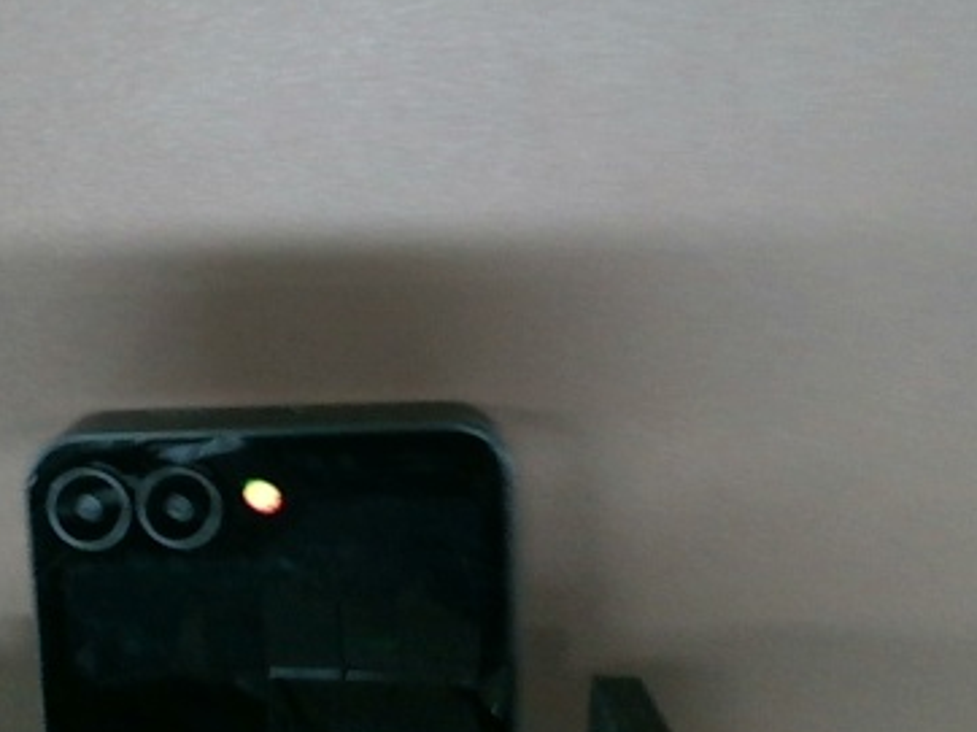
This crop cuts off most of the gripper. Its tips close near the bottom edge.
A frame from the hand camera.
tool tip to the small squarish black flip phone: 0.020 m
